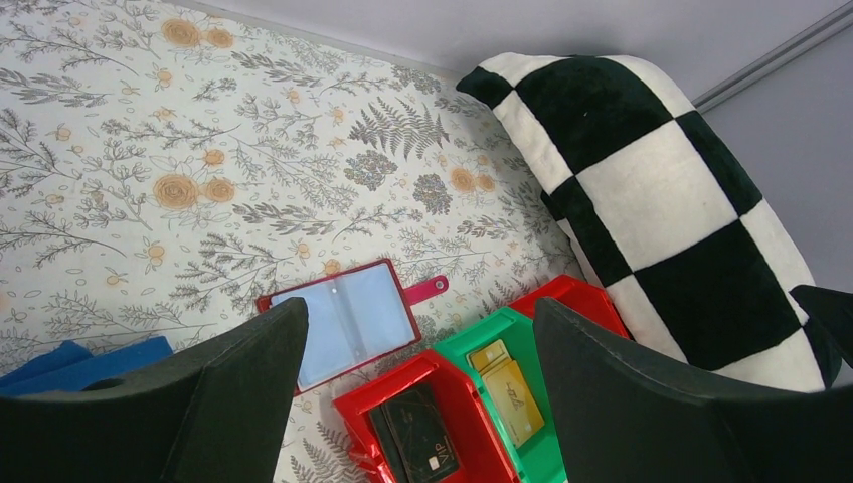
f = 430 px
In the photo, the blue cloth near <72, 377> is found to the left of the gripper.
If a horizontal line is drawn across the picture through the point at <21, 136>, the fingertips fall below it.
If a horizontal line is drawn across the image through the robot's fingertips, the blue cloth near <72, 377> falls below it.
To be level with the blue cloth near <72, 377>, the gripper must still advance 0.05 m.
